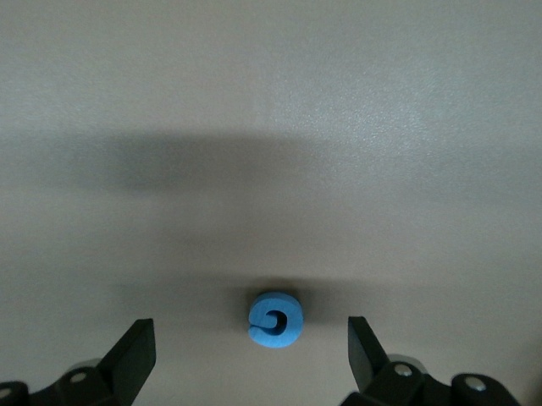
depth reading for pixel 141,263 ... 184 millimetres
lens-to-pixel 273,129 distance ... 168 millimetres
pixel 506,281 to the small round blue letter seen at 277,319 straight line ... 129 millimetres
